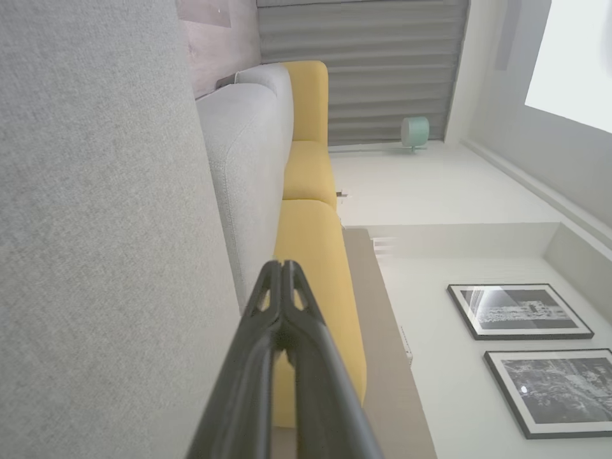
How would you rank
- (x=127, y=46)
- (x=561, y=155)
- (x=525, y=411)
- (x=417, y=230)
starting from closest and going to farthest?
(x=127, y=46), (x=525, y=411), (x=417, y=230), (x=561, y=155)

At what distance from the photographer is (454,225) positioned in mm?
2181

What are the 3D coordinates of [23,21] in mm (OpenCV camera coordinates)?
(-126, -94, 127)

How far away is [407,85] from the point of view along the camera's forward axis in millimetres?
3563

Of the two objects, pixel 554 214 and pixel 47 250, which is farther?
pixel 554 214

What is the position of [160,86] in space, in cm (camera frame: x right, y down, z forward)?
(-12.4, -12.3, 26.0)

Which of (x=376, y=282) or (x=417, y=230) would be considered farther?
(x=417, y=230)

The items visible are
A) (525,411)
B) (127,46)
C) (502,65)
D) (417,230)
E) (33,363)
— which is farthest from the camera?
(502,65)

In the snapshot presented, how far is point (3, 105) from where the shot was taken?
0.12 m

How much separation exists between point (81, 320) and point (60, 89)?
12.1 cm

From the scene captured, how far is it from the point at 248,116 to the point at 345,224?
54.04 inches

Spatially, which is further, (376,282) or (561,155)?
(561,155)

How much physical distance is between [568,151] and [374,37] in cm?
206.9

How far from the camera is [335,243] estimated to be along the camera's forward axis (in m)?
1.44

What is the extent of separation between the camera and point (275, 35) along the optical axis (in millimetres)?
3271

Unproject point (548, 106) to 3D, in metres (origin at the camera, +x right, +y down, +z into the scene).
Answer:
(1.969, -0.998, 2.666)

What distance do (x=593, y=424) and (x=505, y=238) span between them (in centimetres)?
123.7

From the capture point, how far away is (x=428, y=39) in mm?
3340

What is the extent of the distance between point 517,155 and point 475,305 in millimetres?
1837

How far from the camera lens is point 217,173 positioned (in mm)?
625

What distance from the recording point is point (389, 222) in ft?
7.20

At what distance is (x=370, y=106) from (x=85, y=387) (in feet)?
12.79

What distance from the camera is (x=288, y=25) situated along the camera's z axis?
322.8 cm
